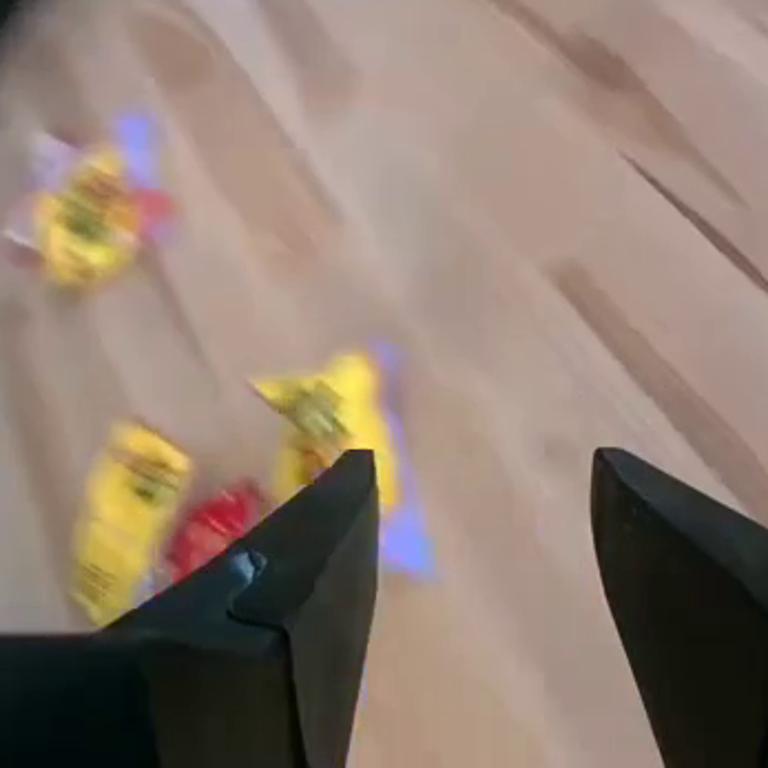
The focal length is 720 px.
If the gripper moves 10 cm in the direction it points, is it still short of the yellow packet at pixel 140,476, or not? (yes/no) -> Yes
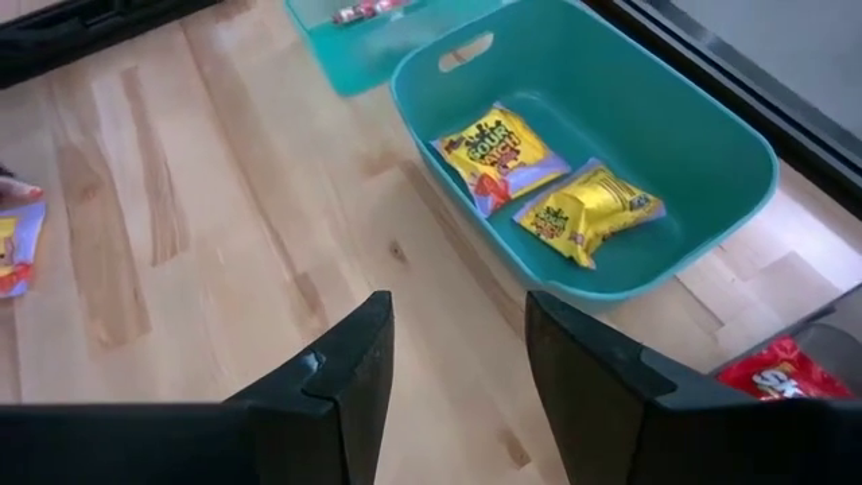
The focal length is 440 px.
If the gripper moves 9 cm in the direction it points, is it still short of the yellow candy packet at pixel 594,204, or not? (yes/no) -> Yes
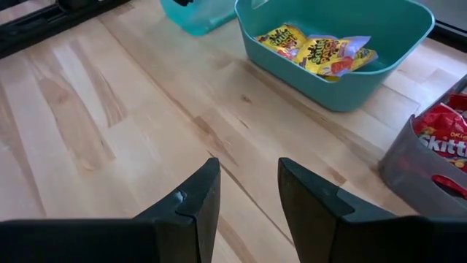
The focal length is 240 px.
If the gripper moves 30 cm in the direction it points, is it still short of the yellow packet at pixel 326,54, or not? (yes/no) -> No
